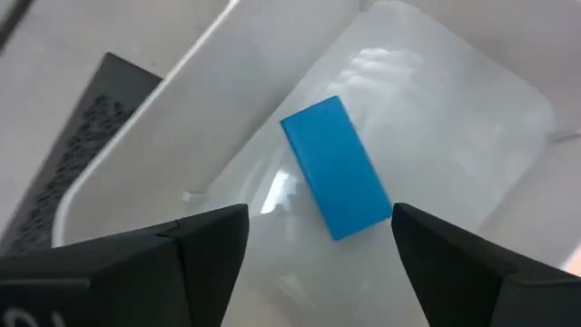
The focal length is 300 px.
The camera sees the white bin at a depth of 114mm.
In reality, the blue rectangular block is 28mm wide.
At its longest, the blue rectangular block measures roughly 59mm.
